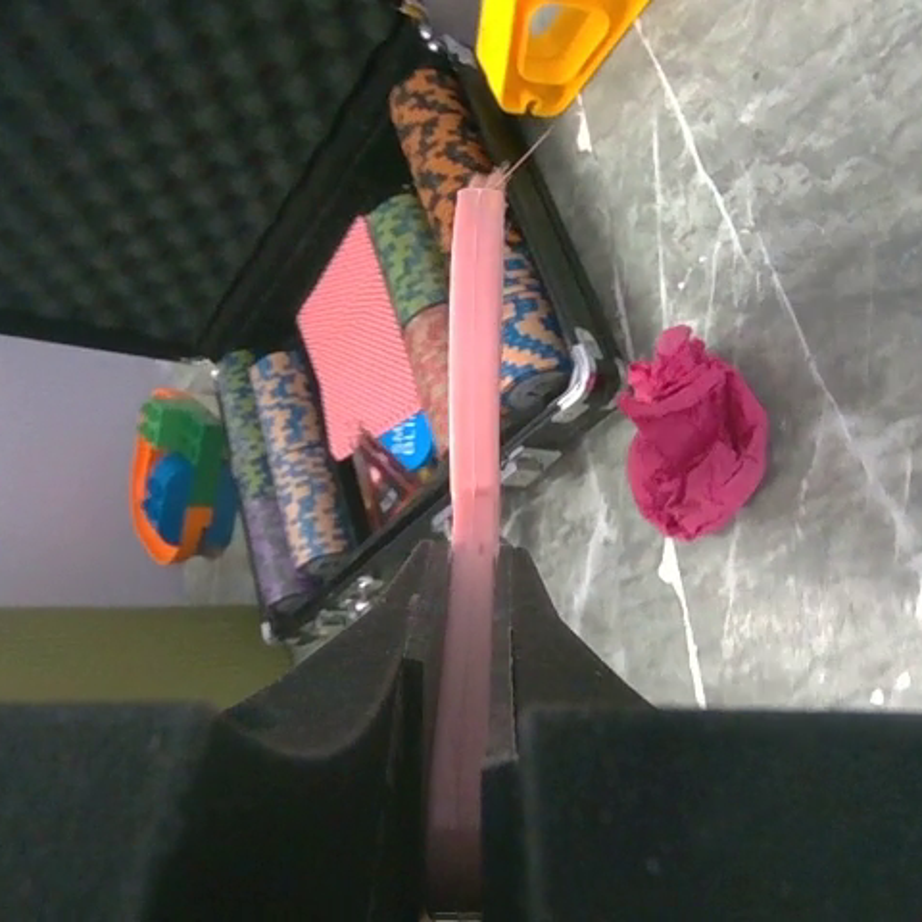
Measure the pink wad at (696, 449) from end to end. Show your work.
Real size ≈ 5.8 cm
Opposite edges: (631, 384), (746, 500)
Apparent size = √((746 − 631)² + (500 − 384)²) = 163 px
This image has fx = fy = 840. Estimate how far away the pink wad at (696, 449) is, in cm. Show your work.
Depth = focal length × real size / apparent size = 840 × 5.8 / 163 = 29.9 cm
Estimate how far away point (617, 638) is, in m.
0.351
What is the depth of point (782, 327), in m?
0.300
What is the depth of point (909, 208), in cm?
26.8
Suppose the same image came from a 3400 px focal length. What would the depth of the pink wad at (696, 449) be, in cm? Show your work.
Depth = focal length × real size / apparent size = 3400 × 5.8 / 163 = 121.0 cm
